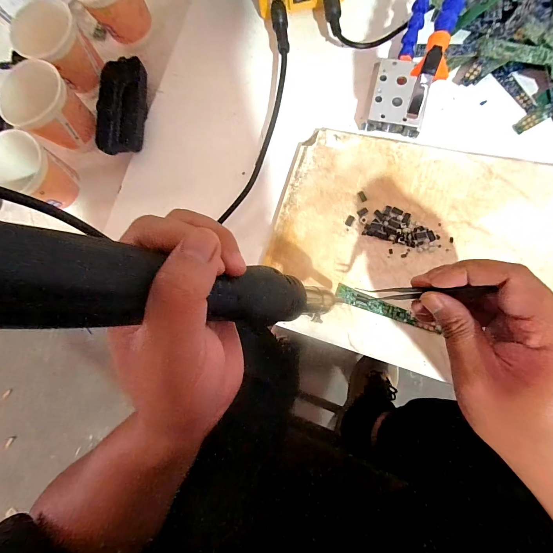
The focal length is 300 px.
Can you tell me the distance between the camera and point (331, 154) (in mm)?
312

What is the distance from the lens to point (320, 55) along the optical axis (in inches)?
13.43

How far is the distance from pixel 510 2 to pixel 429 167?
183mm

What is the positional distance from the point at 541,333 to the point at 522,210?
182 millimetres

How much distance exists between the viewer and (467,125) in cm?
31.3

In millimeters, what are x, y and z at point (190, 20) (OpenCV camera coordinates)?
(-103, -309, 364)

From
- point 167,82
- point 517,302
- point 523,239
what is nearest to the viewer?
point 517,302

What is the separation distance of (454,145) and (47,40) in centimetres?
43.7

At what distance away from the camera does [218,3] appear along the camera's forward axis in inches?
14.24

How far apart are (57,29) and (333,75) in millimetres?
294

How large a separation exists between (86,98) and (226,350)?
38.0cm

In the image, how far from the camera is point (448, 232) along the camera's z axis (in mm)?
291

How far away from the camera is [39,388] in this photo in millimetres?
1101

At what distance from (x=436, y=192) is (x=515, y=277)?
156 millimetres

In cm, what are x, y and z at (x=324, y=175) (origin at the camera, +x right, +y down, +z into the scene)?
(5.0, -10.4, 31.1)

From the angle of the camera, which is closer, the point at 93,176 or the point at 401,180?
the point at 401,180

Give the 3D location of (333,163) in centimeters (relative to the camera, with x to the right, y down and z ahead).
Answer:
(5.8, -11.7, 31.1)

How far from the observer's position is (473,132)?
0.311 m

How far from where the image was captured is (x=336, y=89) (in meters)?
0.335

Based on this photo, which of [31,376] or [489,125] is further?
[31,376]

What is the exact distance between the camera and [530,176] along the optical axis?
28.7 cm

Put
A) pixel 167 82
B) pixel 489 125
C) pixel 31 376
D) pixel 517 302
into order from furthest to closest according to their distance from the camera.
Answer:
pixel 31 376, pixel 167 82, pixel 489 125, pixel 517 302

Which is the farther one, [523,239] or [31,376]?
[31,376]
